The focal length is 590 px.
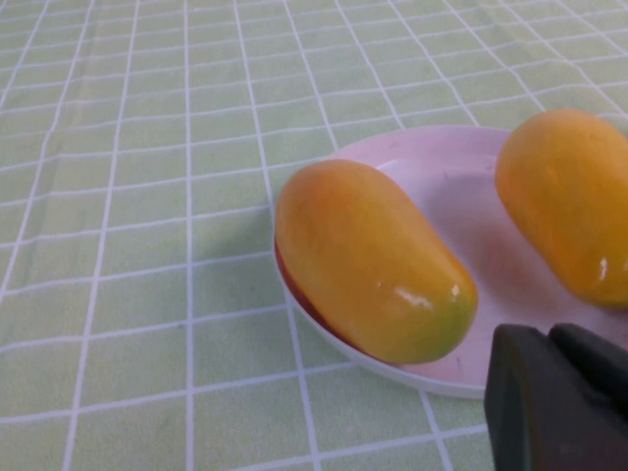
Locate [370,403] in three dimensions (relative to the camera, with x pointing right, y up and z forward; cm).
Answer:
(2.4, -6.5, 24.0)

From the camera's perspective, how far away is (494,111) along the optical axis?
0.40 metres

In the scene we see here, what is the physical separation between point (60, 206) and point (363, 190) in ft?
0.66

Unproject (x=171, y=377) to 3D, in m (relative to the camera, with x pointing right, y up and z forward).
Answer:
(-0.060, -0.058, 0.257)

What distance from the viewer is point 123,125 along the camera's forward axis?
0.42 meters

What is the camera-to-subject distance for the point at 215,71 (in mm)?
469

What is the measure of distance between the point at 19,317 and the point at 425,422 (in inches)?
7.77

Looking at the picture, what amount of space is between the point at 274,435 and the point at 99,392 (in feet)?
0.26

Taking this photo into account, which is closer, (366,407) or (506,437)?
(506,437)

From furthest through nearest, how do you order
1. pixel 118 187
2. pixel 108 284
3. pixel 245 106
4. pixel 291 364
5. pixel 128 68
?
pixel 128 68, pixel 245 106, pixel 118 187, pixel 108 284, pixel 291 364

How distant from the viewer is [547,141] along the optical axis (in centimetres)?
26.9

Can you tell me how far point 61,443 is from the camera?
237 mm

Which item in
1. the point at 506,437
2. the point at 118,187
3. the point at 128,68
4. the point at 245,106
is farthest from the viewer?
the point at 128,68

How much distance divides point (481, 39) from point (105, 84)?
0.30m

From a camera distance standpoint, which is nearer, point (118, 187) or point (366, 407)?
point (366, 407)

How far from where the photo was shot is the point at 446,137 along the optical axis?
0.35 m

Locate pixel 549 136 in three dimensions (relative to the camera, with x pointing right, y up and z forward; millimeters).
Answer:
(109, 48, 271)

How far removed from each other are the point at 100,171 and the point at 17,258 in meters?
0.08

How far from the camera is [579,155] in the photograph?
25.6 centimetres

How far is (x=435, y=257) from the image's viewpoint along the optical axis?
0.727 feet

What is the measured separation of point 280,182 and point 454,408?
175mm

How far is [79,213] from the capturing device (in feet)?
1.14

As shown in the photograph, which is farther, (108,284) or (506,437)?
(108,284)
